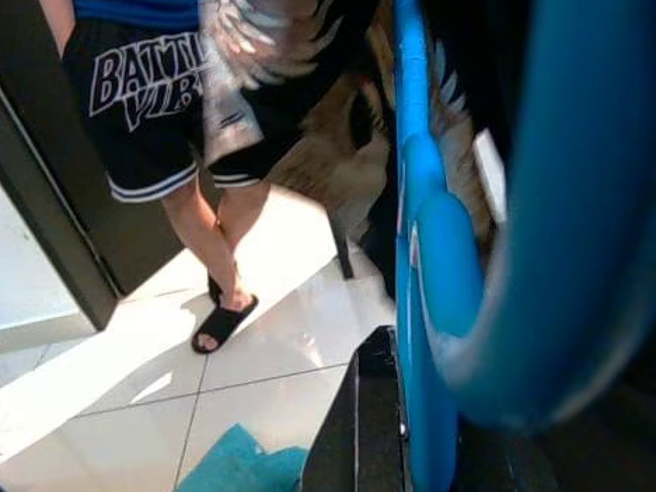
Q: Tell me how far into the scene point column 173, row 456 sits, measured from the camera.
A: Around 43.8 in.
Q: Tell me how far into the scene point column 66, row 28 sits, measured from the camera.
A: Around 39.8 in.
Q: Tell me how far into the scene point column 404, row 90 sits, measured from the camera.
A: Around 4.4 in.
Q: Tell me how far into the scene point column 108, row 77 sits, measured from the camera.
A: Around 41.0 in.
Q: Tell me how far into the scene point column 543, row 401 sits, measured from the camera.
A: Around 2.0 in.
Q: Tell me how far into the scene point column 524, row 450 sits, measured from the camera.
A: Around 2.7 in.
